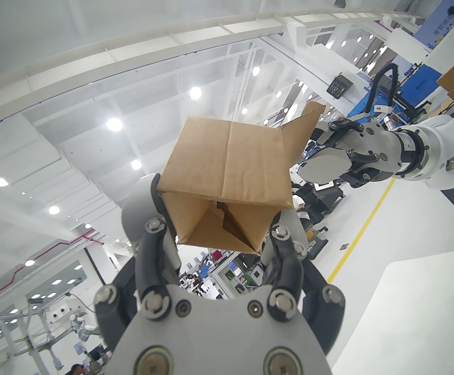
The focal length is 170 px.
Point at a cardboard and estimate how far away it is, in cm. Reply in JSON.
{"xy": [224, 184], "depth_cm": 10.6}
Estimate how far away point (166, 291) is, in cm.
6.7
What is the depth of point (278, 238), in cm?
9.2
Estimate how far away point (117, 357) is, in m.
0.05
